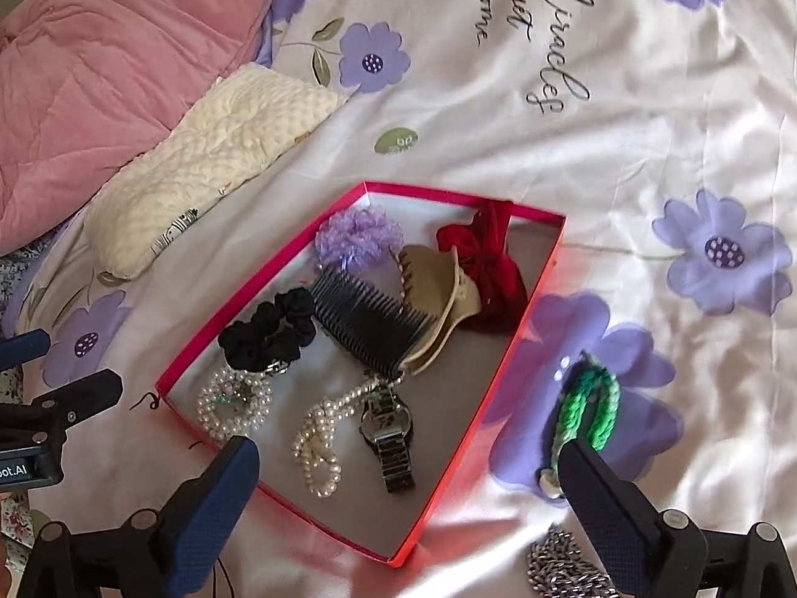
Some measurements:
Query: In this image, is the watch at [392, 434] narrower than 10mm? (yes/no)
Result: no
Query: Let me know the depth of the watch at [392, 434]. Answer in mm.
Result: 202
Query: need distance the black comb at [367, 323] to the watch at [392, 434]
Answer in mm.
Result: 79
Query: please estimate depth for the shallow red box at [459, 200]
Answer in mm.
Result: 338
